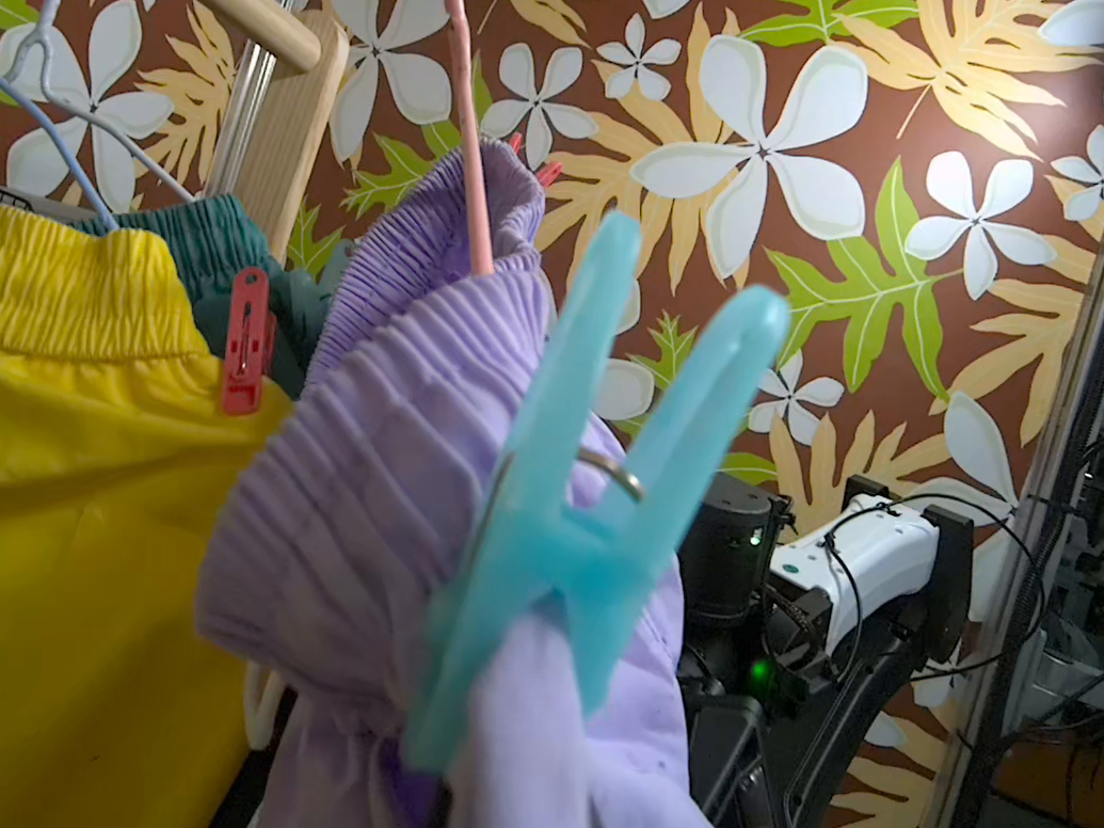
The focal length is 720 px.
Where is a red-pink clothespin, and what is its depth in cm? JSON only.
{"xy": [253, 327], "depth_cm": 26.3}
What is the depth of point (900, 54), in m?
0.801
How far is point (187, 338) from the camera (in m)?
0.257
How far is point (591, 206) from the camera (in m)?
0.862
